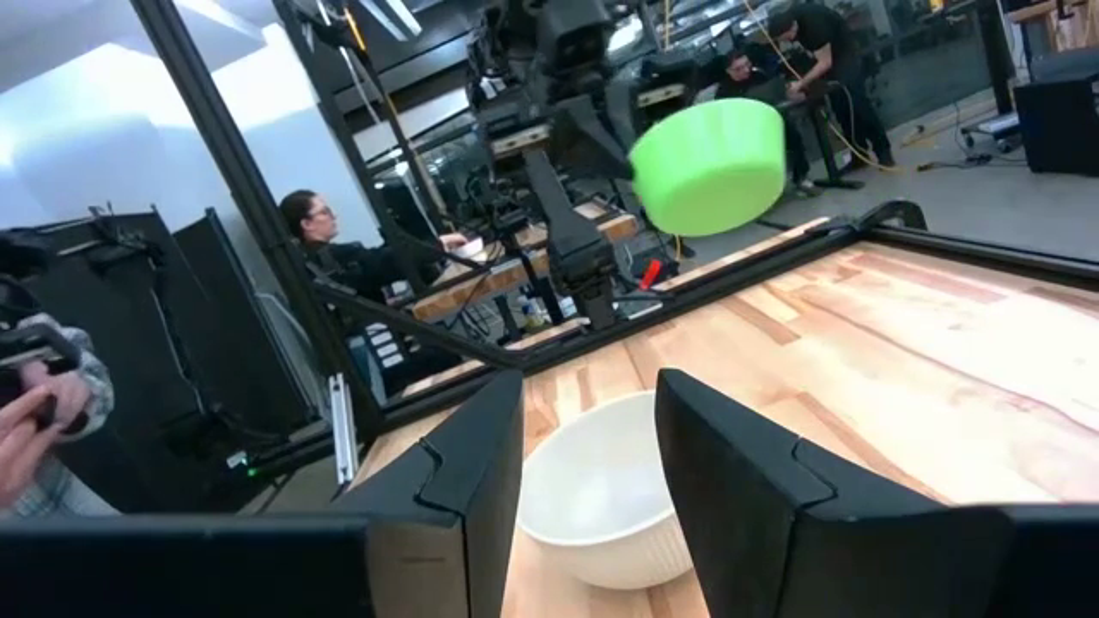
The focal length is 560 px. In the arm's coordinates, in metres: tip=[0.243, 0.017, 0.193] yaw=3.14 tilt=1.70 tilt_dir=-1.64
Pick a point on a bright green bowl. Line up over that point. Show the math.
Bright green bowl: pixel (708, 157)
Going straight down, the gripper lands: below the image
Offset right in the image ≈ 0.108 m
Offset up in the image ≈ 0.260 m
Image right, in the arm's axes = (cos(yaw), sin(yaw)) = (cos(3.14), sin(3.14)) = (-1.000, 0.002)
Image up, in the arm's axes = (-sin(yaw), cos(yaw)) = (-0.002, -1.000)
Move = offset right × image right + offset up × image up = 0.108 × (-1.000, 0.002) + 0.260 × (-0.002, -1.000) = (-0.109, -0.260) m
Goal = tip + move = (0.243, 0.017) + (-0.109, -0.260) = (0.134, -0.243) m
Distance to move = √((-0.109)² + (-0.260)²) = 0.282 m
Already lined up (within 0.02 m)? 0.282 ≥ 0.02, so no
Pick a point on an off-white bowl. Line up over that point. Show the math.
Off-white bowl: pixel (596, 512)
Going straight down, the gripper lands: below the image
Offset right in the image ≈ -0.054 m
Offset up in the image ≈ 0.257 m
Image right, in the arm's axes = (cos(yaw), sin(yaw)) = (cos(3.14), sin(3.14)) = (-1.000, 0.002)
Image up, in the arm's axes = (-sin(yaw), cos(yaw)) = (-0.002, -1.000)
Move = offset right × image right + offset up × image up = -0.054 × (-1.000, 0.002) + 0.257 × (-0.002, -1.000) = (0.053, -0.257) m
Goal = tip + move = (0.243, 0.017) + (0.053, -0.257) = (0.296, -0.240) m
Distance to move = √(0.053² + (-0.257)²) = 0.262 m
Already lined up (within 0.02 m)? 0.262 ≥ 0.02, so no
